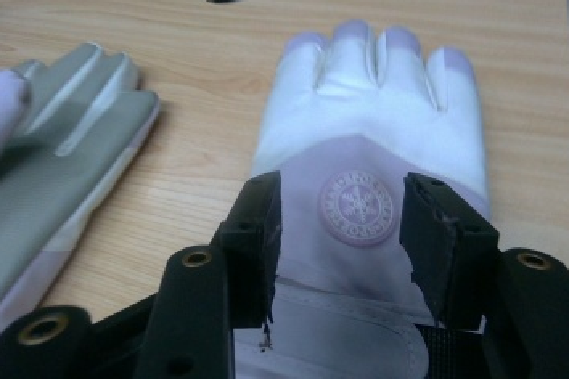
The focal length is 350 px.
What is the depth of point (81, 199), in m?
0.169
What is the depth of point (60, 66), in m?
0.221
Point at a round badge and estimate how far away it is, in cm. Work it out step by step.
Position in the image: (359, 207)
Endpoints: (324, 222), (390, 195)
Span in pixels = sqrt((390 - 324)^2 + (222 - 195)^2) = 71 px
Physical span: about 2.8 cm
Distance = focal length * physical span / span in pixels = 350 * 2.8 / 71 = 13.8 cm
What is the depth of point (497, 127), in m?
0.190
